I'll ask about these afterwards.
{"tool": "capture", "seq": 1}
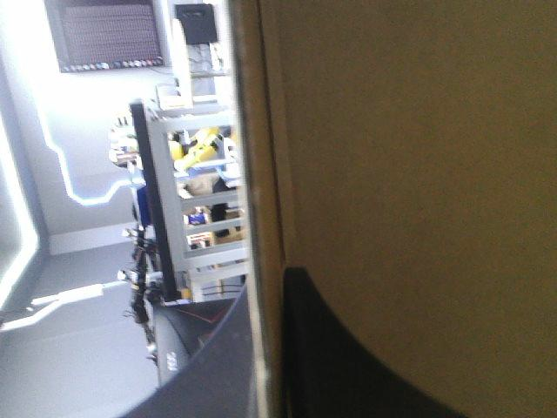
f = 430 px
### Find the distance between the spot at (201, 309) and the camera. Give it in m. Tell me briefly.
From the lens, the spot at (201, 309) is about 1.57m away.

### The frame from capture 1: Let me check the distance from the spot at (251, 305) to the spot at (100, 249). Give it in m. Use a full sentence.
Between the spot at (251, 305) and the spot at (100, 249), the distance is 4.51m.

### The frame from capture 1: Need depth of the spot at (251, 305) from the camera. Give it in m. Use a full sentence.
From where the picture was taken, the spot at (251, 305) is about 0.09m away.

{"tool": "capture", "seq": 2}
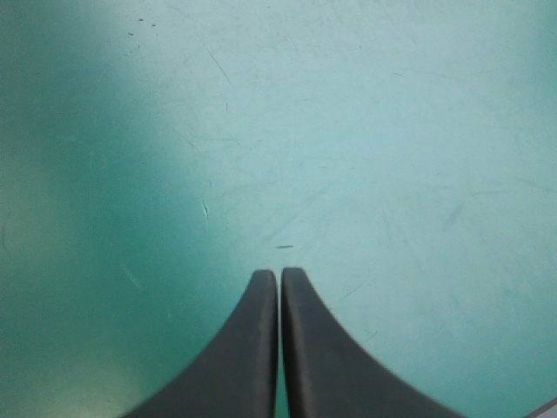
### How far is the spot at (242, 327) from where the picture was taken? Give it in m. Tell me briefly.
The camera is separated from the spot at (242, 327) by 0.09m.

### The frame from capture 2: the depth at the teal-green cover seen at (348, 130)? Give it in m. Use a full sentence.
Seen from the camera, the teal-green cover seen at (348, 130) lies at a depth of 0.27m.

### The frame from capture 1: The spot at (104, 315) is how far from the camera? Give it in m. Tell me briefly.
The spot at (104, 315) lies at roughly 3.48m from the camera.

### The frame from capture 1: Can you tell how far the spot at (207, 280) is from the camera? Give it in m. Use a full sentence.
From where the picture was taken, the spot at (207, 280) is about 1.80m away.

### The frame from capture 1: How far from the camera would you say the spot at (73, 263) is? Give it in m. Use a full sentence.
From where the picture was taken, the spot at (73, 263) is about 4.00m away.

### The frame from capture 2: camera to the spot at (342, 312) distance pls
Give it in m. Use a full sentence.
Relative to the camera, the spot at (342, 312) sits at a depth of 0.23m.

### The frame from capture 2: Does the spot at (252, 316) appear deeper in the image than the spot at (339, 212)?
no

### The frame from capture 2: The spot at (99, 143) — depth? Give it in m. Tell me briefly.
Measured from the camera, the spot at (99, 143) is 0.27m away.

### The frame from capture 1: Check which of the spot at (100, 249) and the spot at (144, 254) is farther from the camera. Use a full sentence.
In terms of distance to the camera, between the spot at (100, 249) and the spot at (144, 254) the larger belongs to the spot at (100, 249).

